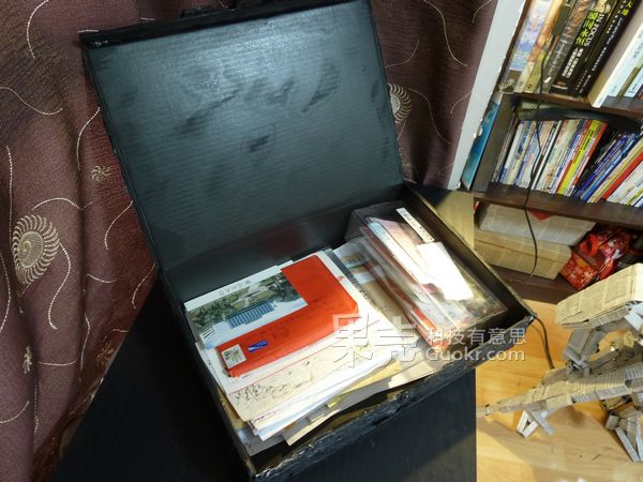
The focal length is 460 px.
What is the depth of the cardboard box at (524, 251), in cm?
181.3
